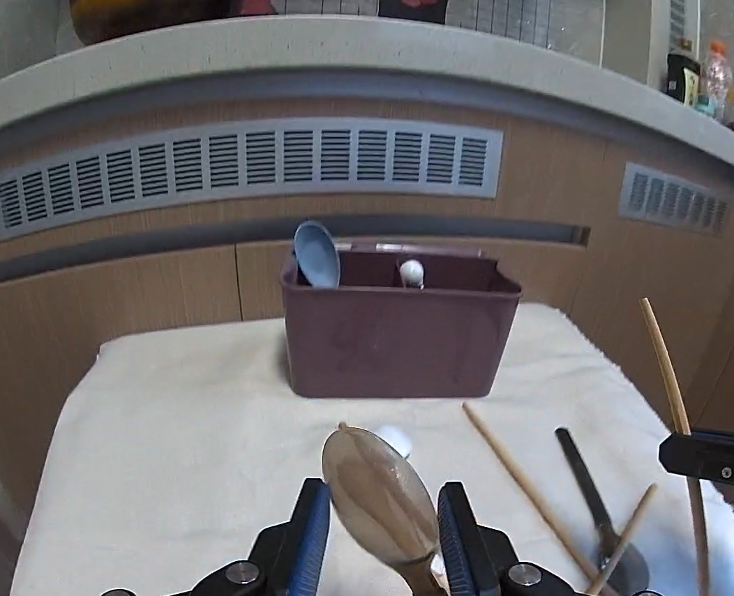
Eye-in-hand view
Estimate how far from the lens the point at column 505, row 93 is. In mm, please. 424
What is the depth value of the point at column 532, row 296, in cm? 54.1
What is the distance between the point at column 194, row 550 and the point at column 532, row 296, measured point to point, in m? 0.488
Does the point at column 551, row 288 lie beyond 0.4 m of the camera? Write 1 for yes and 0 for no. 1
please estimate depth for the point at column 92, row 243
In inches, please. 16.2
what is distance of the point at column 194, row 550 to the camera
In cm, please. 21.3
